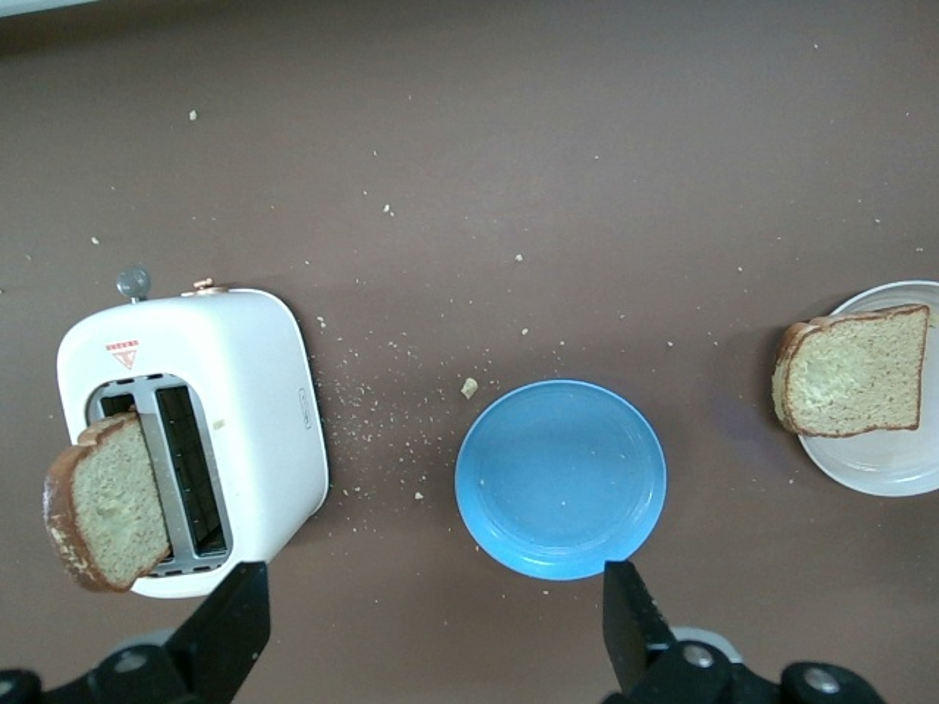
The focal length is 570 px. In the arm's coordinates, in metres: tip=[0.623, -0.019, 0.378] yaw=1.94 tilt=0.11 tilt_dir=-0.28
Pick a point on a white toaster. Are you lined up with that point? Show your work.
White toaster: pixel (257, 411)
Where the gripper would land: (490, 353)
Gap right in the image ~ -0.169 m
Gap up in the image ~ -0.021 m
Image right, in the arm's axes = (cos(yaw), sin(yaw)) = (cos(1.94), sin(1.94)) = (-0.361, 0.933)
Image up, in the arm's axes = (-sin(yaw), cos(yaw)) = (-0.933, -0.361)
Move = gap right * image right + gap up * image up = -0.169 * (-0.361, 0.933) + (-0.021) * (-0.933, -0.361) = (0.081, -0.150) m
Target = tip + move = (0.623, -0.019) + (0.081, -0.150) = (0.704, -0.169) m
Length of the move = sqrt(0.081**2 + (-0.150)**2) = 0.170 m
Lined up (within 0.02 m)? 0.170 >= 0.02, so no
